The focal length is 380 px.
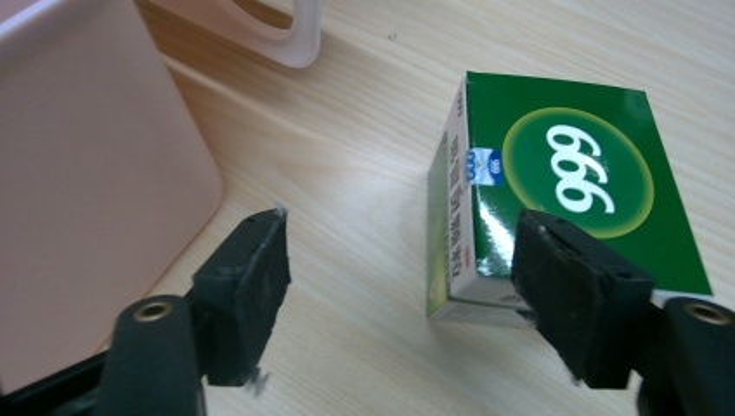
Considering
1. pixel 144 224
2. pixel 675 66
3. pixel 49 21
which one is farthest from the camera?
pixel 675 66

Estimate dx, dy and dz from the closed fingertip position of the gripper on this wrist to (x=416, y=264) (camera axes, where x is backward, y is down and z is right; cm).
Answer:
(-8.2, 2.3, 1.7)

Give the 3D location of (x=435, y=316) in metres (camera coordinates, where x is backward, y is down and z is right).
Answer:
(-0.174, 0.050, 0.032)

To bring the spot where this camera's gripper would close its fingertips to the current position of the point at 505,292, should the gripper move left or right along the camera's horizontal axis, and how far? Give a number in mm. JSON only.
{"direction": "right", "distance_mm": 38}

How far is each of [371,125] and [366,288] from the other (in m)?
0.100

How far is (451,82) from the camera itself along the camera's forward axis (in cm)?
25.0

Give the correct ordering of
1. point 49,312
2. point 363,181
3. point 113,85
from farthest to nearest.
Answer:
point 363,181 > point 49,312 > point 113,85

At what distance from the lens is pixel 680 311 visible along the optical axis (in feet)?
0.201

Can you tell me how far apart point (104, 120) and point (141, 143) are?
1.8 cm

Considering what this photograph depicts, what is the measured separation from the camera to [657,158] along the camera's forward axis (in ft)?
0.448

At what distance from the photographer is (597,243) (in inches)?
3.04

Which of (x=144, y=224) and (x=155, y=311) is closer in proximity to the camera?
(x=155, y=311)

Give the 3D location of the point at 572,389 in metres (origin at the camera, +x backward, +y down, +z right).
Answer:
(-0.172, 0.084, 0.095)

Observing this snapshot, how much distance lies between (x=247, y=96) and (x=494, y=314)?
0.189 meters

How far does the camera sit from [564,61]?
0.264 meters

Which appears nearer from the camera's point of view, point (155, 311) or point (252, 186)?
point (155, 311)

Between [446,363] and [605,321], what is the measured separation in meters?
0.120

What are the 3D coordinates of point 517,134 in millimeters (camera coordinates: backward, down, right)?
(-138, -27, 55)

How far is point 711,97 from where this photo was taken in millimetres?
257

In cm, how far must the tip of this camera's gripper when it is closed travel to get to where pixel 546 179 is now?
5.8

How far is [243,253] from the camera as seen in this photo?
0.244ft

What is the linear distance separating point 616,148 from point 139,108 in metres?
0.166

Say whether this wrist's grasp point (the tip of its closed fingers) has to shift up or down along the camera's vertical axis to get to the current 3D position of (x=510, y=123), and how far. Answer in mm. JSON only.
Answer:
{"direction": "up", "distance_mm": 38}

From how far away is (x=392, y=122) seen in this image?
23.2cm

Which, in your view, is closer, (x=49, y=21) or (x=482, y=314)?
(x=49, y=21)

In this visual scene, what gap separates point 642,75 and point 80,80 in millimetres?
321

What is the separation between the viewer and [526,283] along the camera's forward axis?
89 millimetres
